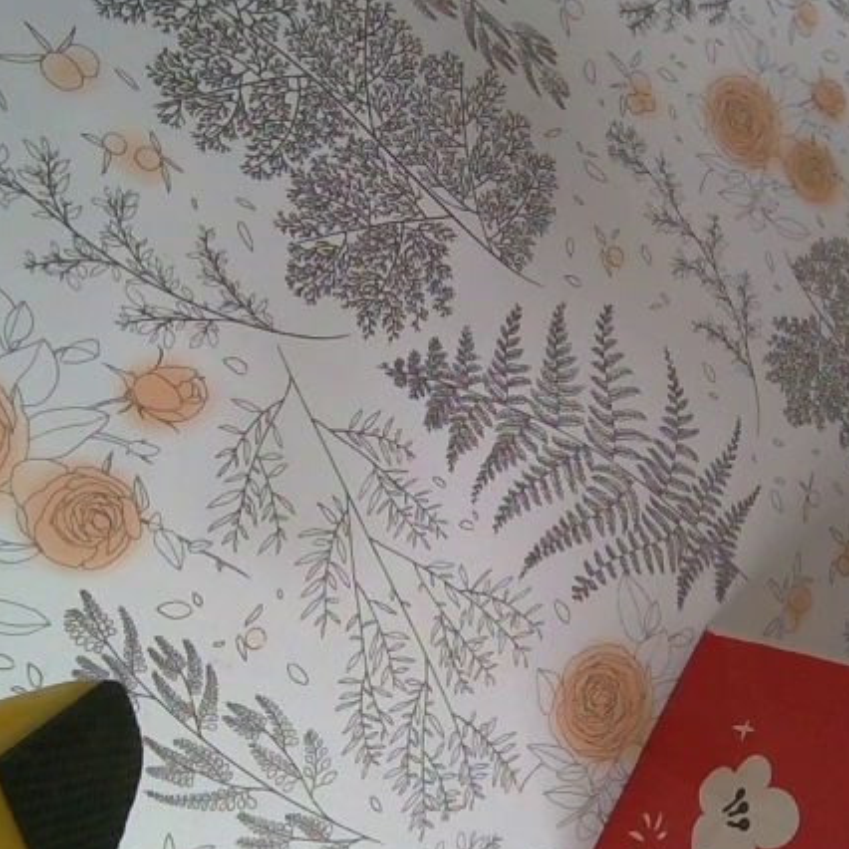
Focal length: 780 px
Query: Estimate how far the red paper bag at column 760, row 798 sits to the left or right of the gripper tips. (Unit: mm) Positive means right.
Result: 73
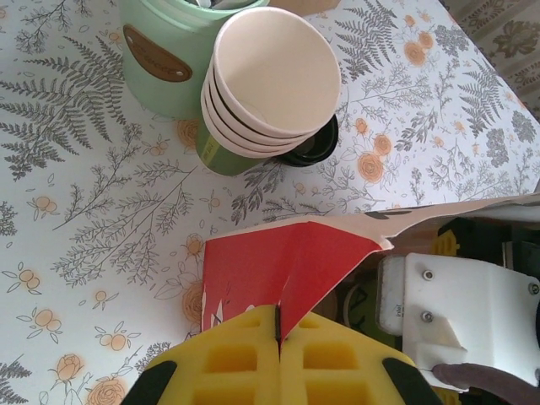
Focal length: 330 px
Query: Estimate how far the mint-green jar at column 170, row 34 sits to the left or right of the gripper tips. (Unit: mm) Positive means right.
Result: -72
